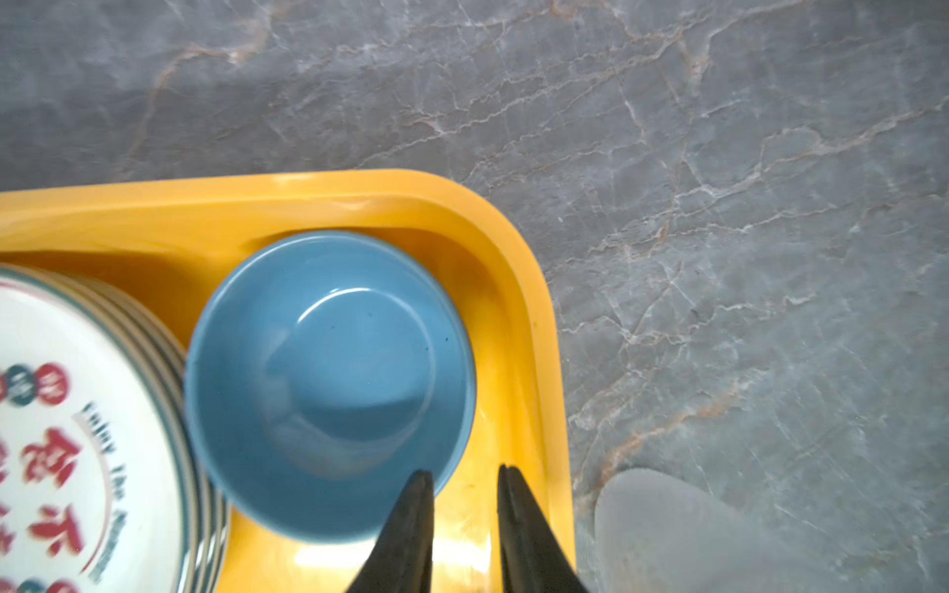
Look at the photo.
You're trying to reach the blue bowl at pixel (329, 384). Move left or right? -> left
